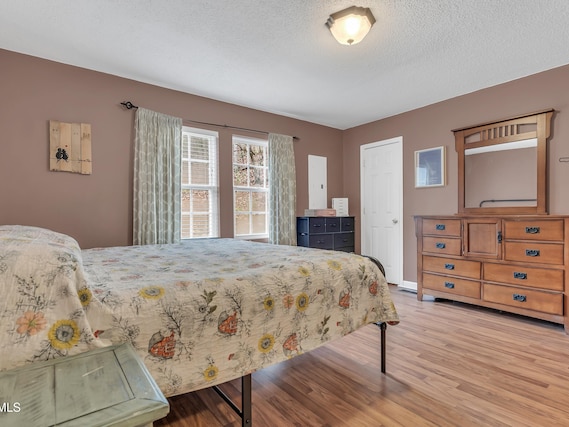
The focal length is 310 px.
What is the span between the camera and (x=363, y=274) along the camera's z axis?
1.88 metres

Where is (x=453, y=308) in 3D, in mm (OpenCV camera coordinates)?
(1827, 1026, 3276)

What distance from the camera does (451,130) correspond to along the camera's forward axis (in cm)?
374

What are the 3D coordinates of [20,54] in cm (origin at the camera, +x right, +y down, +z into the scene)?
(-228, -137, 266)

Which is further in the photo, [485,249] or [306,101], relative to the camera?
[306,101]

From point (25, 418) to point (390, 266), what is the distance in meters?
4.42

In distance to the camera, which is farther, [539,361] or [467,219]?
[467,219]

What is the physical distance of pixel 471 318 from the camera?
117 inches

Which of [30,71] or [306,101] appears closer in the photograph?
[30,71]

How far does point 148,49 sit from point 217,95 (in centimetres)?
108

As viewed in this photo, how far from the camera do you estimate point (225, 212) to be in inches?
151

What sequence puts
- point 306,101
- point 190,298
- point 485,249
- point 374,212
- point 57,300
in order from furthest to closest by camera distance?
point 374,212
point 306,101
point 485,249
point 190,298
point 57,300

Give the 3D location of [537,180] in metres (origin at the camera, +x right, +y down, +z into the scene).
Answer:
(2.59, -0.34, 3.10)

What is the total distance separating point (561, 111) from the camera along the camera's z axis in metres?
2.95

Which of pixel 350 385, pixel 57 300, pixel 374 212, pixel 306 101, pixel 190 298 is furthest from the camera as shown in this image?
pixel 374 212

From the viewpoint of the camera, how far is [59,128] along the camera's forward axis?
2800mm

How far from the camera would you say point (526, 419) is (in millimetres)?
1500

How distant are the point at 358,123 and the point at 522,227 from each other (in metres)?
2.74

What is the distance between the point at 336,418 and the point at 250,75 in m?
2.94

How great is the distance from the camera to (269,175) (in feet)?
13.6

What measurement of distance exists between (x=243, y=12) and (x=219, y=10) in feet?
0.53

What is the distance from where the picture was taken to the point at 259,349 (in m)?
1.40

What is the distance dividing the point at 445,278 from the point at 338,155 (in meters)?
2.57
